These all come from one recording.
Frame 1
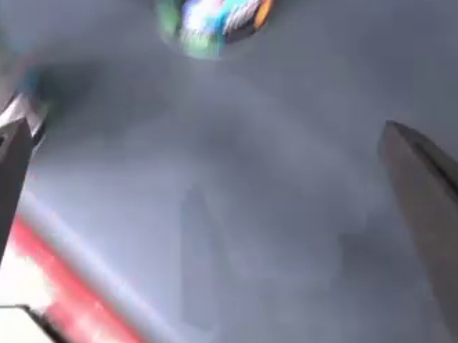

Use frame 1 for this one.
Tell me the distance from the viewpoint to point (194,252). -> 221 millimetres.
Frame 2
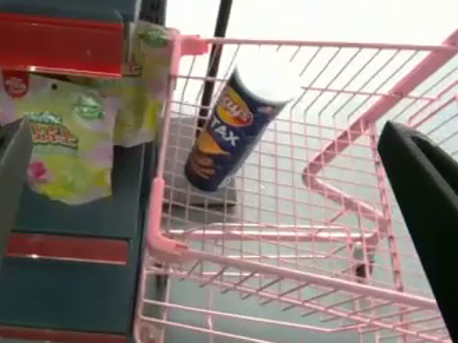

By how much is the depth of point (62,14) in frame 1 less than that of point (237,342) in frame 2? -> 856 millimetres.
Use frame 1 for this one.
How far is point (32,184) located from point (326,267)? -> 150 millimetres.
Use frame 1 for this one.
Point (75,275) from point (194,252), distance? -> 58 millimetres.
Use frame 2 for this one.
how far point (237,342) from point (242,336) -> 19 millimetres.
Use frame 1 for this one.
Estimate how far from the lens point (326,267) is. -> 225 millimetres.
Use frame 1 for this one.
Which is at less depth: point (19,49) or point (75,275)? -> Point (75,275).
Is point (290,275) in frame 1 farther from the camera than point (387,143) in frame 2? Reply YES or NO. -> YES.
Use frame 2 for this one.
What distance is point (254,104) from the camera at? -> 450 millimetres.
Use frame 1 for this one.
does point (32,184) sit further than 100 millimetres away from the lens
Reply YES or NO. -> YES.
